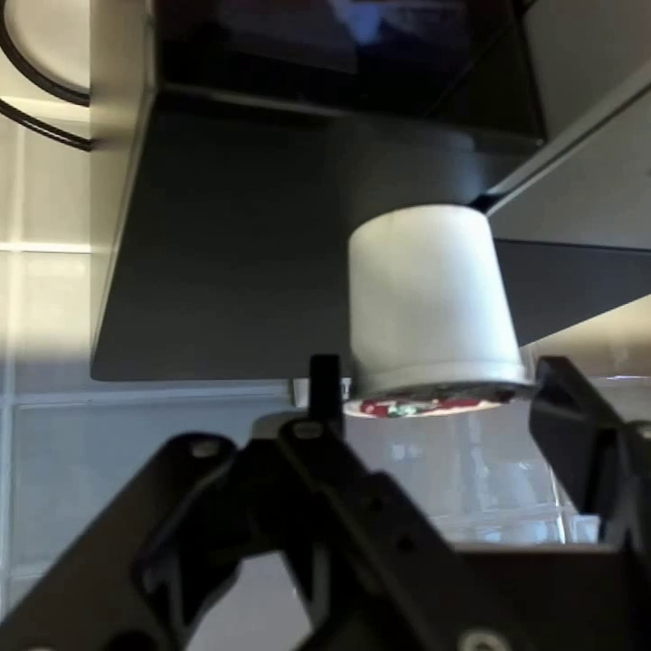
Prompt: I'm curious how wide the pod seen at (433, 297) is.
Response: 3.7 centimeters

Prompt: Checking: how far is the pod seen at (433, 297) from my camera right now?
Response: 14.8 centimeters

